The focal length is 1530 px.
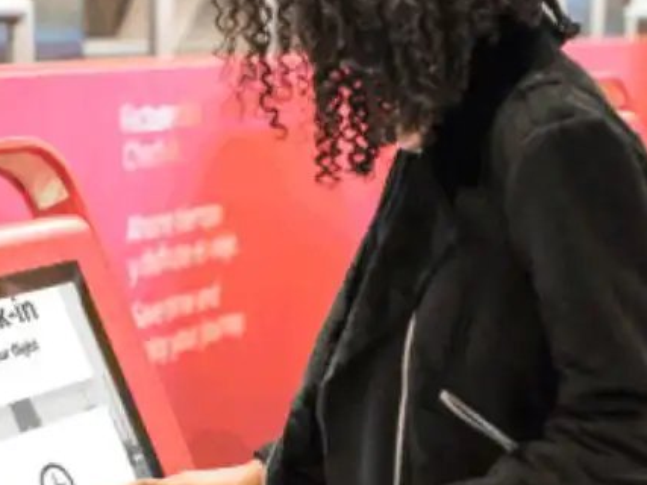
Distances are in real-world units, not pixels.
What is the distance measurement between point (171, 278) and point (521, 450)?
1.56 m

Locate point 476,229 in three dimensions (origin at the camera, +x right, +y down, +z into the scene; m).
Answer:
(0.13, -0.01, 1.31)

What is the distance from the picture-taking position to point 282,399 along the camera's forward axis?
3.22 meters

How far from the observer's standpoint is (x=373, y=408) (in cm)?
139

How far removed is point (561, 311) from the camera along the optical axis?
123 centimetres

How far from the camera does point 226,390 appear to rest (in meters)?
3.00

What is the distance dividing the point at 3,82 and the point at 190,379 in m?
0.84

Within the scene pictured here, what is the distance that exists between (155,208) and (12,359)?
3.54ft

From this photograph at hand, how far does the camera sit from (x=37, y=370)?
5.50ft

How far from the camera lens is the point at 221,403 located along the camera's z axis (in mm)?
2996

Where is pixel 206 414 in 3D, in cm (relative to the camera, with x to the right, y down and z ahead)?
(-23, 33, 295)

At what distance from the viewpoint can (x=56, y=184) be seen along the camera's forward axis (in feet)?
6.23

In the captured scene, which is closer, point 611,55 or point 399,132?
point 399,132

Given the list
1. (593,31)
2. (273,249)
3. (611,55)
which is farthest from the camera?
(593,31)

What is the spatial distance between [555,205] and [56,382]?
0.70 meters

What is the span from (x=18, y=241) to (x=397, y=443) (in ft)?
1.81

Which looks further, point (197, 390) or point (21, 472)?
point (197, 390)

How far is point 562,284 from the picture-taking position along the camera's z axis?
122cm

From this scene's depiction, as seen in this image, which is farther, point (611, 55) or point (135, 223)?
point (611, 55)

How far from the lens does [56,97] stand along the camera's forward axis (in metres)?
2.38

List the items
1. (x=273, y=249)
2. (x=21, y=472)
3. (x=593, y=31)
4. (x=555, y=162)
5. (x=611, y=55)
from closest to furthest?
1. (x=555, y=162)
2. (x=21, y=472)
3. (x=273, y=249)
4. (x=611, y=55)
5. (x=593, y=31)

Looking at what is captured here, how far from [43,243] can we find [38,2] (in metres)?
1.75

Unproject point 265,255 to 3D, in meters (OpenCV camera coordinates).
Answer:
(-0.12, 0.03, 3.10)
